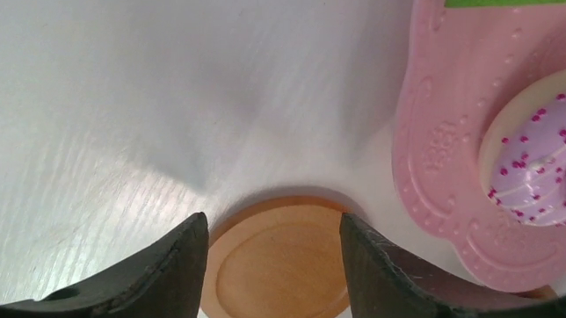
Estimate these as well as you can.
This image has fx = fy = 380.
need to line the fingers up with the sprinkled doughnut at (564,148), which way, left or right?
Right, no doubt.

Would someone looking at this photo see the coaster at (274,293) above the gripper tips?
No.

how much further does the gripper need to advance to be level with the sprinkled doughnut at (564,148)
1.4 centimeters from the fingertips.

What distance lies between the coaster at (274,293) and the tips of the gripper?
Roughly 6.0 centimeters.

